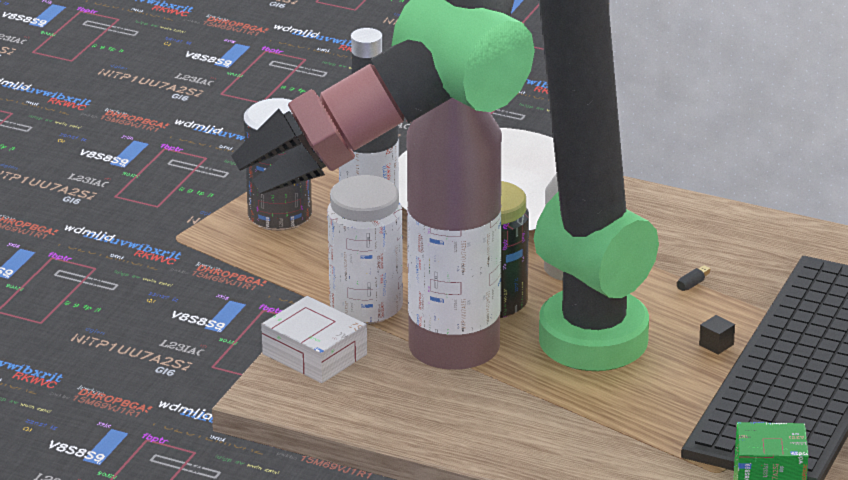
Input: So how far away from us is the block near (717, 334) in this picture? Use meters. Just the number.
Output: 2.98
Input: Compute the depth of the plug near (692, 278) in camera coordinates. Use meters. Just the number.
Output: 3.08
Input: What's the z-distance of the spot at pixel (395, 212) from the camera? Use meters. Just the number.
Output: 2.99
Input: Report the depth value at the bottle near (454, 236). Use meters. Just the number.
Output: 2.89
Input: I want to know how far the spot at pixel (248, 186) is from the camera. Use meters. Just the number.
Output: 3.17
